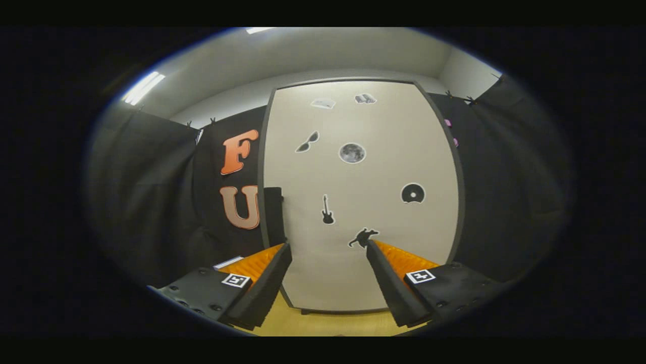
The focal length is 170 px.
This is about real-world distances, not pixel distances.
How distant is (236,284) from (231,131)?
4.016ft

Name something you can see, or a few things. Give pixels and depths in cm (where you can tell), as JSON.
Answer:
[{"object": "bright strip light", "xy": [144, 89]}, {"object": "disc", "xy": [413, 193]}, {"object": "small guitar", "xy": [327, 210]}, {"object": "round moon", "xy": [352, 152]}, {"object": "small square black-and-white marker", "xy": [236, 279], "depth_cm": 7.2}]

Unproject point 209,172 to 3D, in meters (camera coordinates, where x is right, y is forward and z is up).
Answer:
(-0.822, 0.946, 0.128)

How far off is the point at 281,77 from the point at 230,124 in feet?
4.80

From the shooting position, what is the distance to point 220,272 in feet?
0.25

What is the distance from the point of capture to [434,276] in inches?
2.76

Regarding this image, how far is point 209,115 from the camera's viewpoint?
175.0 centimetres

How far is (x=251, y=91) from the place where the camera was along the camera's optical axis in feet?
5.80

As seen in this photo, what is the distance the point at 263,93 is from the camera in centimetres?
173.3

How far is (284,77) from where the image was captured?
1757 millimetres

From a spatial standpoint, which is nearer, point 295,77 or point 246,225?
point 246,225

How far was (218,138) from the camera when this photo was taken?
3.240 ft

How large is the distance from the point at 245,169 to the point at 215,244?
620 millimetres

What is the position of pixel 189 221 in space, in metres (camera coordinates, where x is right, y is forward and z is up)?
(-0.951, 0.829, -0.258)

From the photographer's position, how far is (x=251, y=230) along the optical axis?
851 millimetres

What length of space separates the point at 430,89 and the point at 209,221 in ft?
10.26

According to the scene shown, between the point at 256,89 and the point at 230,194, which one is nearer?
the point at 230,194
